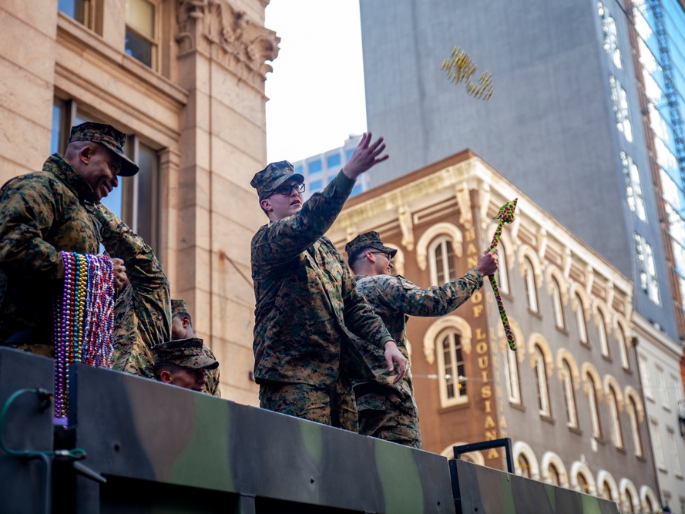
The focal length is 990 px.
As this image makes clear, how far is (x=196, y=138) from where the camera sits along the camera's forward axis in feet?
49.6

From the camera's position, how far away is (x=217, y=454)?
3.47m

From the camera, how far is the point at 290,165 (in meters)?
5.94

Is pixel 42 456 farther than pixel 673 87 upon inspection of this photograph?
No

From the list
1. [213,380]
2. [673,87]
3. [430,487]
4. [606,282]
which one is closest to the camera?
[430,487]

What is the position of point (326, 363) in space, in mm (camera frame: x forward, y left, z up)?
(5566, 91, -598)

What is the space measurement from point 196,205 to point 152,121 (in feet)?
4.78

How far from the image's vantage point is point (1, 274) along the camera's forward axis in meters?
4.21

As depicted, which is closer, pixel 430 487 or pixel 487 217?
pixel 430 487

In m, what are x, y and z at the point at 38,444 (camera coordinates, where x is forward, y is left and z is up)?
(2.85, 0.88, -0.54)

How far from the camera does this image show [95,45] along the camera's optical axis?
13.9 m

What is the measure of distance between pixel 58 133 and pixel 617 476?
26970 mm

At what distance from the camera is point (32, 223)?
4204 mm

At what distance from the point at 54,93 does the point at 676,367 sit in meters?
37.1

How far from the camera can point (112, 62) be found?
1421cm

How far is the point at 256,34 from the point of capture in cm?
1700

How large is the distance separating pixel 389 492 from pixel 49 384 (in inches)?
77.2

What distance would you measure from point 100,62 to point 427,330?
17.6 metres

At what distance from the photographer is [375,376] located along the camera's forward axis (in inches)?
227

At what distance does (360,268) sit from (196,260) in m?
7.47

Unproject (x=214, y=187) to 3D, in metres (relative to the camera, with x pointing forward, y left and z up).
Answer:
(15.15, 1.96, 1.06)

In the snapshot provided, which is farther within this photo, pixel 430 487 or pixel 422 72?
pixel 422 72

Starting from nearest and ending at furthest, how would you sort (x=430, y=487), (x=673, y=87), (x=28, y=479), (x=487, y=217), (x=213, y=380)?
(x=28, y=479) < (x=430, y=487) < (x=213, y=380) < (x=487, y=217) < (x=673, y=87)
